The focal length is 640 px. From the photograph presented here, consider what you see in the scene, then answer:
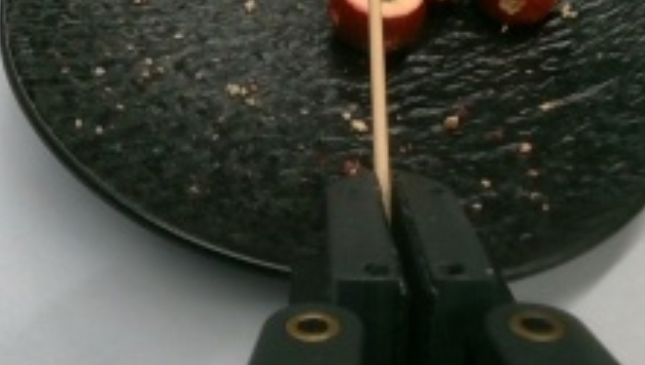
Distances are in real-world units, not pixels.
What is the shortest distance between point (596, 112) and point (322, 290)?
0.137 meters

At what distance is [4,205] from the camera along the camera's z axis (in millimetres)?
164

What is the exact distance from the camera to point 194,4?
0.661ft

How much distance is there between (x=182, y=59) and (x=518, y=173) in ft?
0.331

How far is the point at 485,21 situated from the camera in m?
0.217

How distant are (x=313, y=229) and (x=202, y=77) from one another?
0.205 feet

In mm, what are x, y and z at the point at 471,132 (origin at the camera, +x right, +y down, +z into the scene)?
(43, -14, 184)

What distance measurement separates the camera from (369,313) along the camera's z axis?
79 mm

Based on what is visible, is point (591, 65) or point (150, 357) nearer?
point (150, 357)

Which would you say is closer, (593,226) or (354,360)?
(354,360)

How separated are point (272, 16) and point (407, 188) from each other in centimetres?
12.0

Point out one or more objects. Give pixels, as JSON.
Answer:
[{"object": "thin wooden skewer", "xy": [372, 16]}]

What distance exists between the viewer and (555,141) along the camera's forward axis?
0.596 ft

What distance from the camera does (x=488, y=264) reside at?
80 millimetres

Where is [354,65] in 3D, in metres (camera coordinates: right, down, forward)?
(0.010, -0.036, 0.198)

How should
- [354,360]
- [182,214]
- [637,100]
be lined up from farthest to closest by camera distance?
[637,100] → [182,214] → [354,360]

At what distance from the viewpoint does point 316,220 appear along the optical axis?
0.153 meters

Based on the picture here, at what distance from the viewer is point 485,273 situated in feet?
0.256
